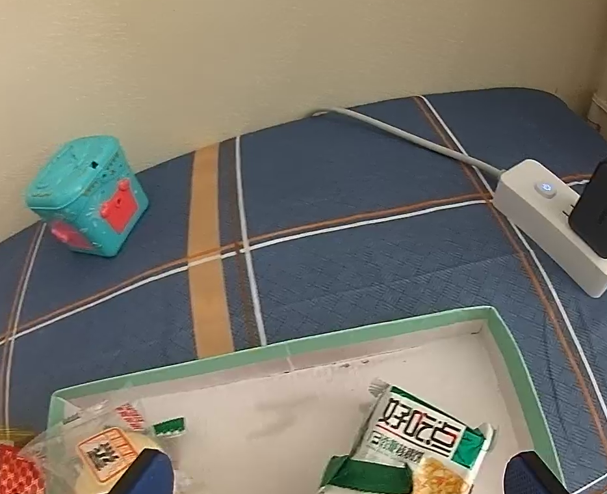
the spot at pixel (513,180) depth from viewpoint:
272 mm
the spot at pixel (79,388) depth from viewpoint:
218 mm
the spot at pixel (481,122) depth from viewpoint:
367 mm
the spot at pixel (52,53) depth from viewpoint:
284 mm
the spot at pixel (125,190) depth from viewpoint:
323 mm
the spot at pixel (431,50) depth from viewpoint:
370 mm
distance camera to the spot at pixel (116,329):
273 mm
measured distance the spot at pixel (431,50) to the spot at pixel (52,53):
365 mm
